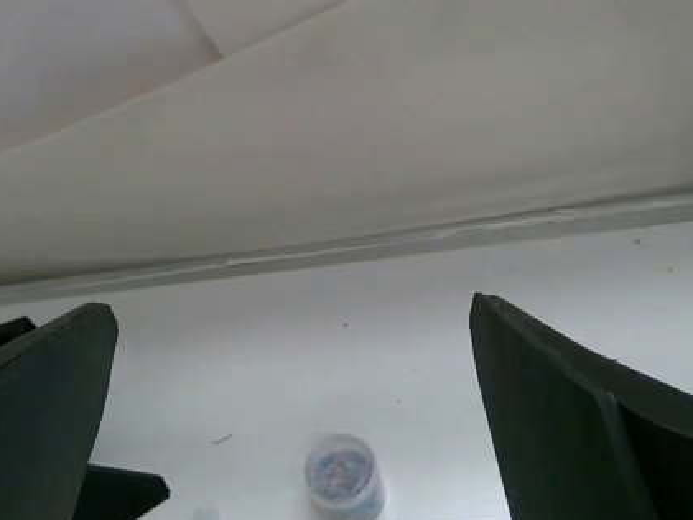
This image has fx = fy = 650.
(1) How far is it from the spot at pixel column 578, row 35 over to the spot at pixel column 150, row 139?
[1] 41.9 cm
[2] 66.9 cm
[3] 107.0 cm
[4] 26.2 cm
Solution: 1
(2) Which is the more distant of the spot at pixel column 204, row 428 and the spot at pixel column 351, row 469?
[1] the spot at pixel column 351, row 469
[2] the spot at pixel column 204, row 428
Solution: 2
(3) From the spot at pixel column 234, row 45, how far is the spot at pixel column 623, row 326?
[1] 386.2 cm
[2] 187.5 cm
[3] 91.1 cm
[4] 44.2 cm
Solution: 4
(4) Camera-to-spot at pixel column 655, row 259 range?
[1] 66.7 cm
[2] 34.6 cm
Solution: 1
